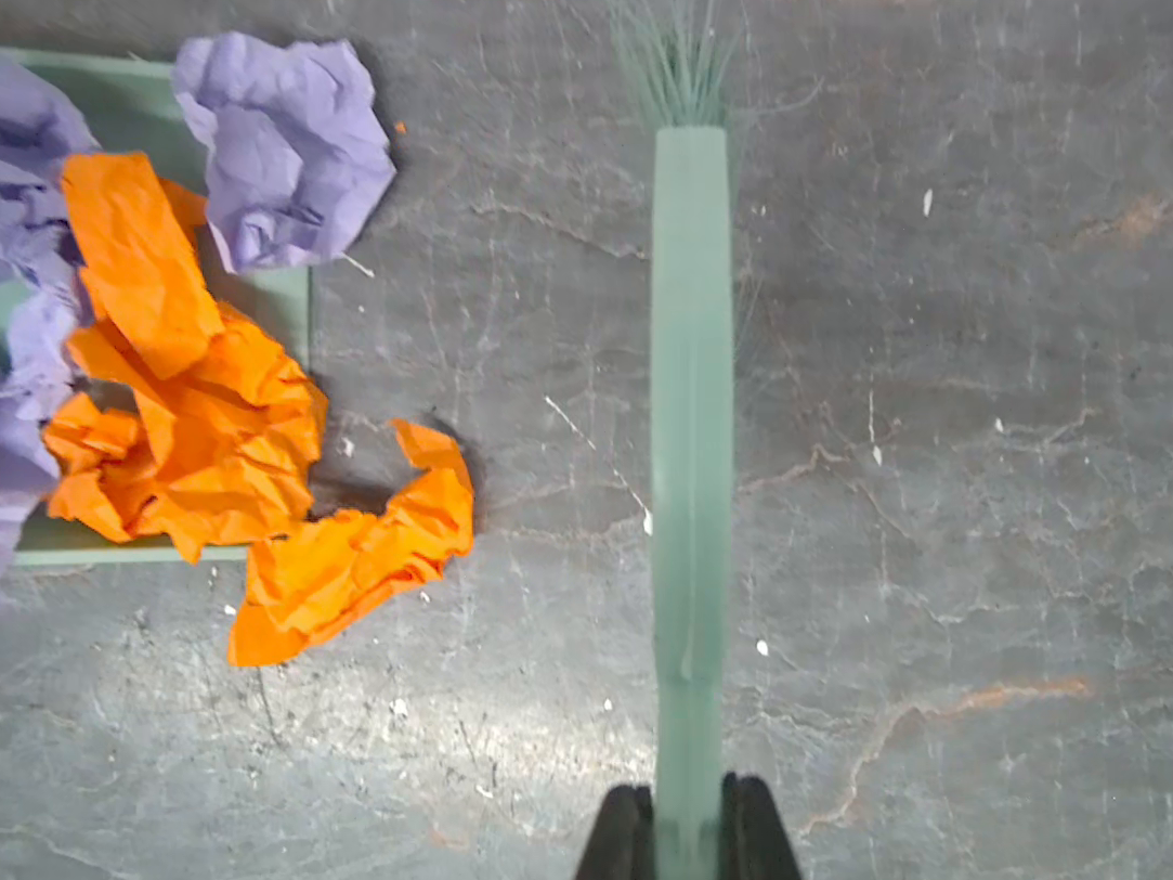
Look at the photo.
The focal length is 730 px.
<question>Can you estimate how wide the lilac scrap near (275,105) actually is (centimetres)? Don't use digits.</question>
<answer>Five centimetres</answer>
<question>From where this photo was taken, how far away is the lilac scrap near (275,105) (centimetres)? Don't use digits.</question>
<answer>Twenty-four centimetres</answer>
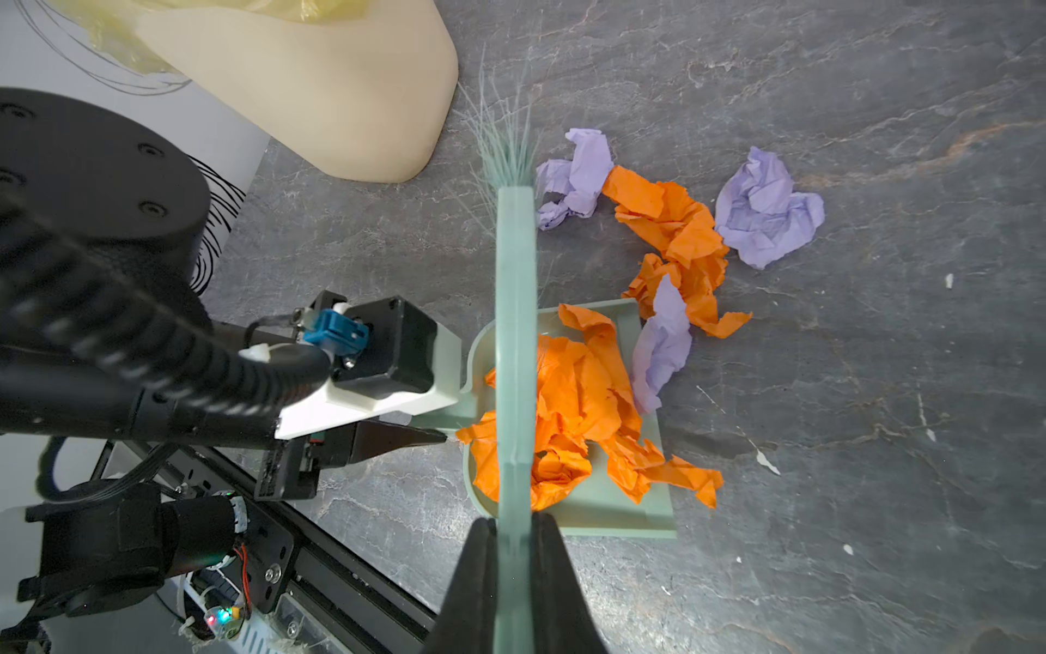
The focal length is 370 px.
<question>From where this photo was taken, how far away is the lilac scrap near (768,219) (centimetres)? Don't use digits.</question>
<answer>Twenty-six centimetres</answer>
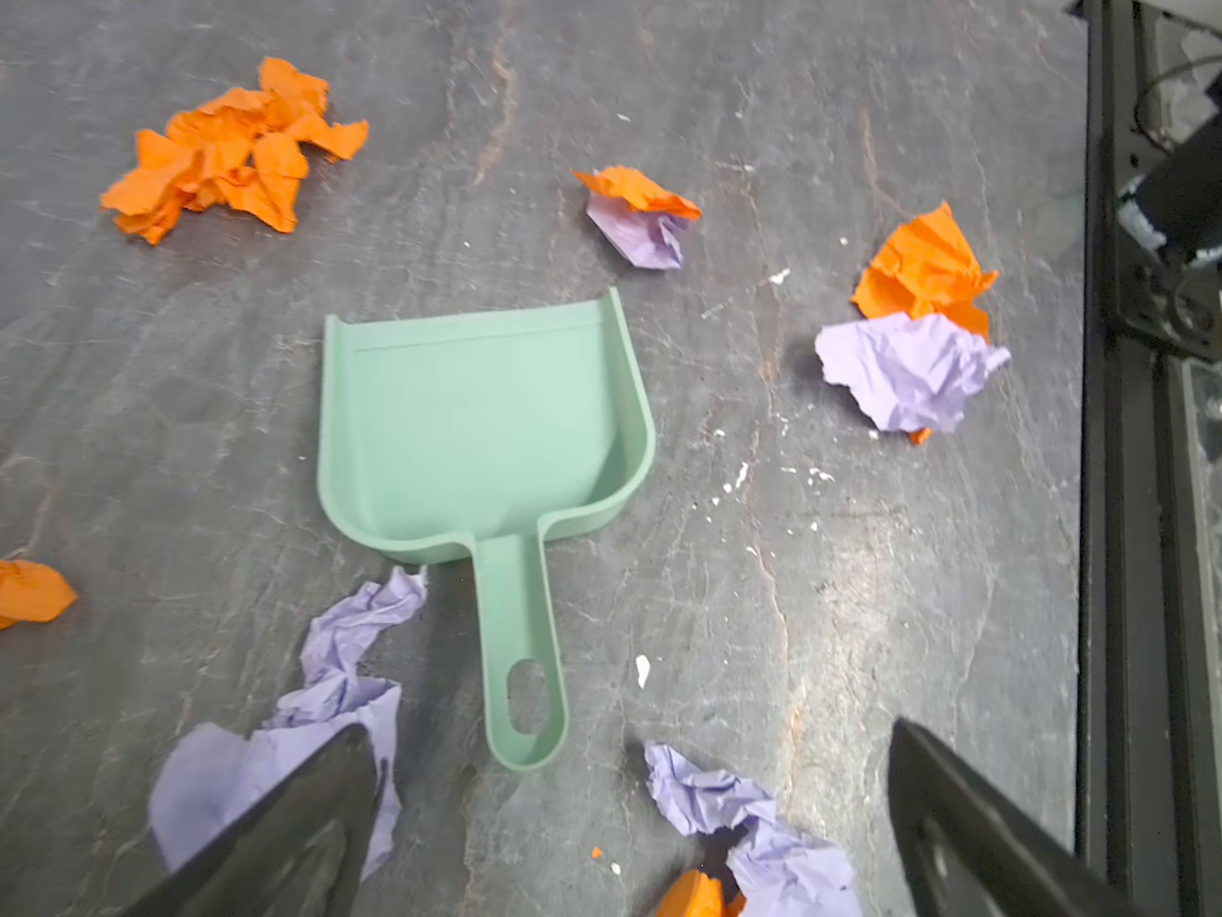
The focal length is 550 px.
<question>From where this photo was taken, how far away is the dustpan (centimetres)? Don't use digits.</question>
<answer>Twenty-seven centimetres</answer>
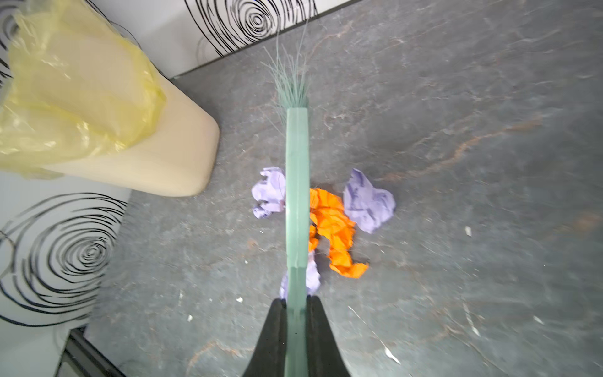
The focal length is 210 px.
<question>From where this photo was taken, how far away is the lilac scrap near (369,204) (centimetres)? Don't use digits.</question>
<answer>Twenty-seven centimetres</answer>
